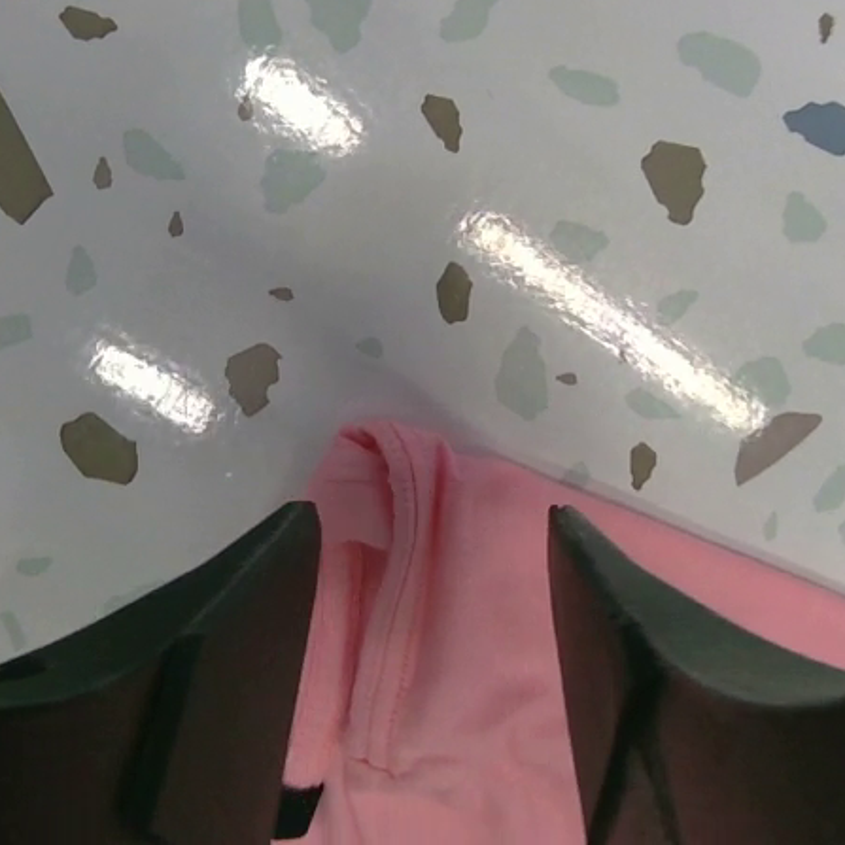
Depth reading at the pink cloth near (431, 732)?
190 mm
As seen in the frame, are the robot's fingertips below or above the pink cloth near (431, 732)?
above
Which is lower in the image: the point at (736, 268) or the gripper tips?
the gripper tips
